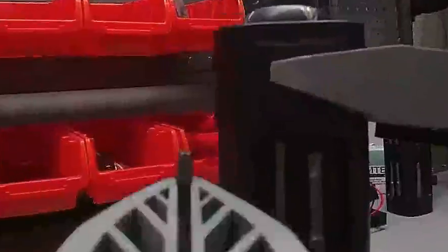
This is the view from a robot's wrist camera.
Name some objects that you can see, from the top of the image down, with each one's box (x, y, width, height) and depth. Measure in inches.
- red plastic bin: [164, 113, 55, 70], 24.7 in
- red plastic bin: [75, 118, 113, 86], 24.8 in

